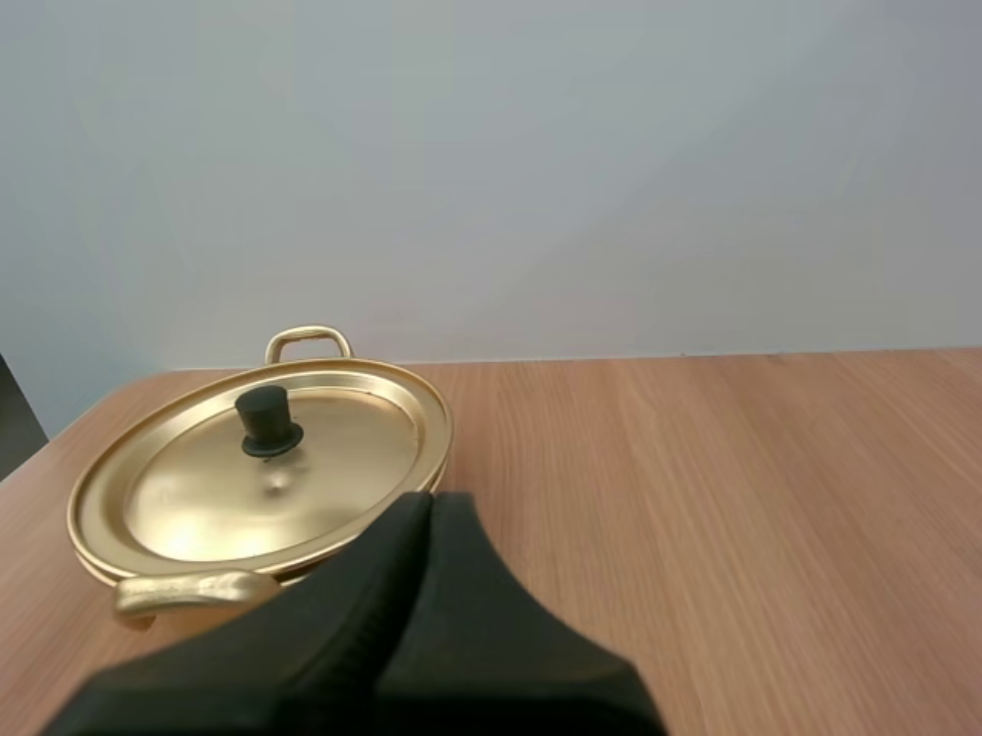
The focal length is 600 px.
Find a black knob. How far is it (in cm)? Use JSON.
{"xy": [264, 407], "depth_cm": 27.2}
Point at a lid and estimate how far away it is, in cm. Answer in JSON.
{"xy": [267, 466], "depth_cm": 27.0}
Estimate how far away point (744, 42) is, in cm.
38.8
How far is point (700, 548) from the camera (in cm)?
30.6
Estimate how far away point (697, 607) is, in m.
0.273
